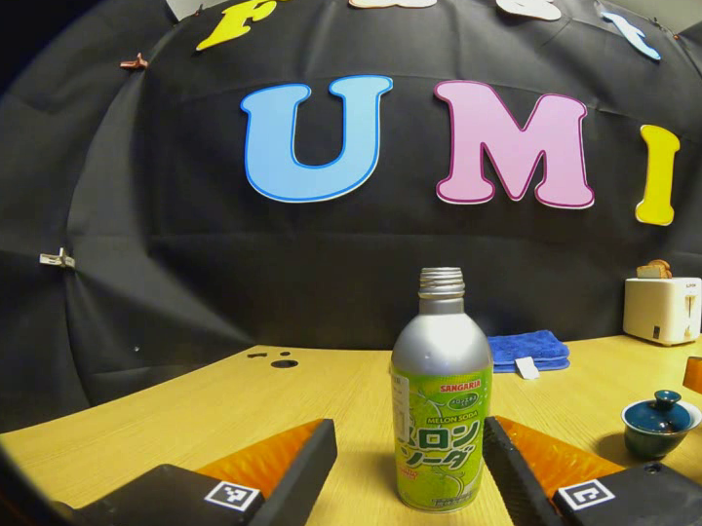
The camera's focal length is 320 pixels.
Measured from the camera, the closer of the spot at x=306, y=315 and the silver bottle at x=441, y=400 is the silver bottle at x=441, y=400.
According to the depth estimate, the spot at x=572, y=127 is 49.0 cm from the camera.
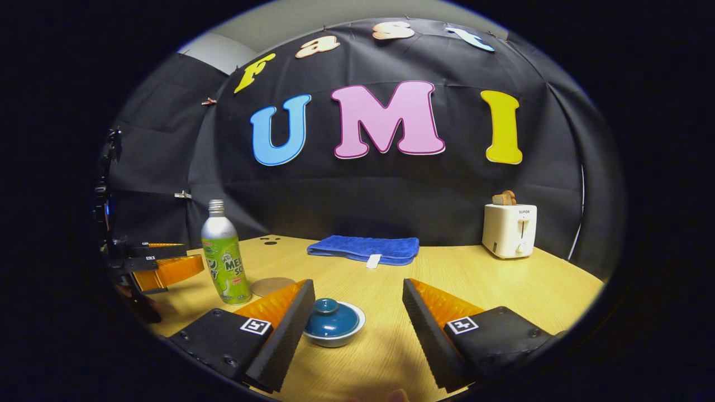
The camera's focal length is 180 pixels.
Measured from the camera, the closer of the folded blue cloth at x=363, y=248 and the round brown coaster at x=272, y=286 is the round brown coaster.
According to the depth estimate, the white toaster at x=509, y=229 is 34.2 cm from the camera.
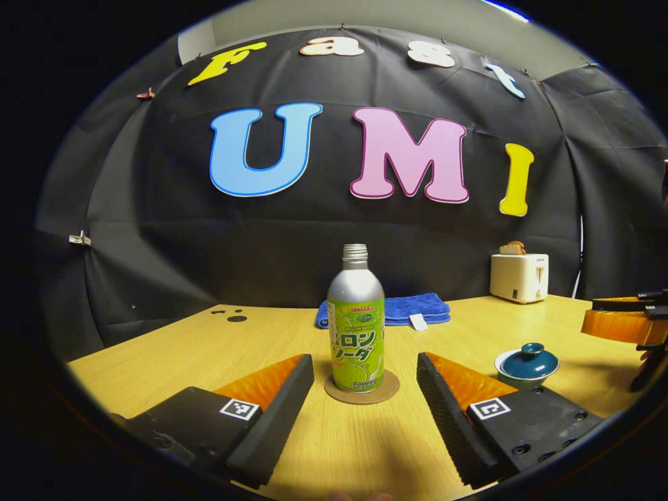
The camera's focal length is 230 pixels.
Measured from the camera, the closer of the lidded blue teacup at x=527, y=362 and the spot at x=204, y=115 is the lidded blue teacup at x=527, y=362.
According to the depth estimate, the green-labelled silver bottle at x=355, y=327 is 20.5 cm from the camera.
